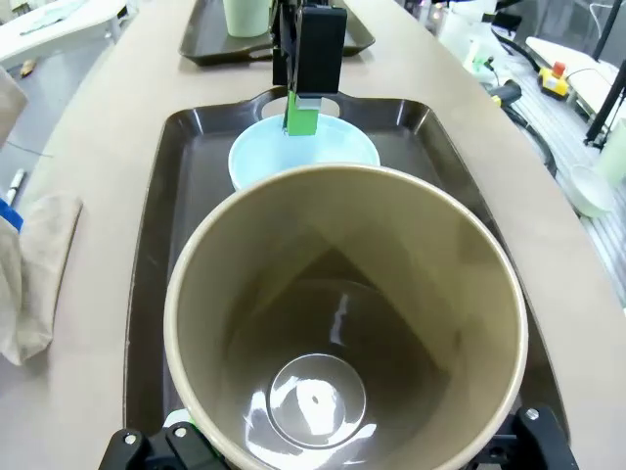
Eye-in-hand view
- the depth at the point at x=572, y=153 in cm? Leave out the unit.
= 63.6
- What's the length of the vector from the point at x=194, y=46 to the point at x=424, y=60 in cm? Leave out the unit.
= 36.5
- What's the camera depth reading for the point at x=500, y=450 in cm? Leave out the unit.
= 8.0
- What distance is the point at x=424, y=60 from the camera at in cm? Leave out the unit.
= 49.9
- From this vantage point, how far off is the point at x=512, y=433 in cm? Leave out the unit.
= 8.1
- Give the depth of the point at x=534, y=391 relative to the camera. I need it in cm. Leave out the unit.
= 20.7
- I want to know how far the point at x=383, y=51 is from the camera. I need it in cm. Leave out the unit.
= 50.3
